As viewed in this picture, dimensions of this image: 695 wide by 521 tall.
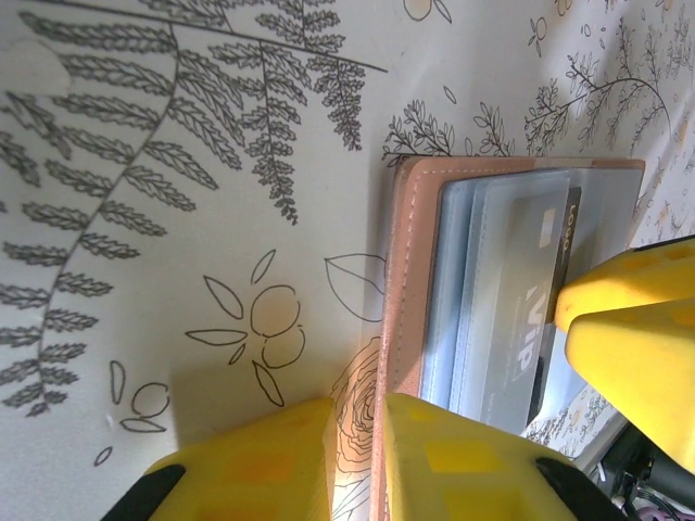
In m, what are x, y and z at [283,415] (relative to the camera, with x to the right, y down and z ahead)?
(-0.013, 0.030, 0.081)

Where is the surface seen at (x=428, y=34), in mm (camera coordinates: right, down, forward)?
(16, -47, 87)

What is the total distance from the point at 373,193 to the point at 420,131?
1.9 centimetres

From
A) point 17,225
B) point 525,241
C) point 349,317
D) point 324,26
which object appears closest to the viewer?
point 17,225

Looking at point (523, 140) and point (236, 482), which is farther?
point (523, 140)

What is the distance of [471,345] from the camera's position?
111 millimetres

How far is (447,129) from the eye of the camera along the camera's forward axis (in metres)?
0.10

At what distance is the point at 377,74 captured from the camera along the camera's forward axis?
80mm

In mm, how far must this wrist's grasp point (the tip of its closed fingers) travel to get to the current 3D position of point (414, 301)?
28

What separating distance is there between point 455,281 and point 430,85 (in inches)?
1.79

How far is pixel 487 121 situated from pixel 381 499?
10.3cm

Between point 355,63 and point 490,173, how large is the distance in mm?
49

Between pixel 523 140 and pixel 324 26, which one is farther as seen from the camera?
pixel 523 140

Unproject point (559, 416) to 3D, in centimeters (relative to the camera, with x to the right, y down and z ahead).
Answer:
(10.5, 7.8, 21.1)

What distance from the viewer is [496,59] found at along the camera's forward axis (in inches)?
4.13

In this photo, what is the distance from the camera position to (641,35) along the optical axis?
16.5 centimetres

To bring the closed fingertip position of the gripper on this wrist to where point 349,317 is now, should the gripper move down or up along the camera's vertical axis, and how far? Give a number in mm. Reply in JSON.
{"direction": "up", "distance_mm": 22}

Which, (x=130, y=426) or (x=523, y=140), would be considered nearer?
(x=130, y=426)

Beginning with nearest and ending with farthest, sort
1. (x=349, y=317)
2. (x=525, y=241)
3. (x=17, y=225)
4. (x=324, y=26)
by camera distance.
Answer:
(x=17, y=225) < (x=324, y=26) < (x=349, y=317) < (x=525, y=241)

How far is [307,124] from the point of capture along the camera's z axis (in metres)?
0.07

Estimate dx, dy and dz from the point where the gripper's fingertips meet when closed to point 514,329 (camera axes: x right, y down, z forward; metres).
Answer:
(0.047, -0.014, 0.034)

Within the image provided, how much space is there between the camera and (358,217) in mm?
86

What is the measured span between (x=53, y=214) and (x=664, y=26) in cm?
23.3

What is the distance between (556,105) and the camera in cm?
13.1

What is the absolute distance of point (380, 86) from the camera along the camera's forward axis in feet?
0.27

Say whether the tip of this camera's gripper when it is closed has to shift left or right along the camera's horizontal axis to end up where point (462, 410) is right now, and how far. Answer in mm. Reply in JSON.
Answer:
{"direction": "right", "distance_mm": 29}

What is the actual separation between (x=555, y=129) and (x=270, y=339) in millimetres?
113
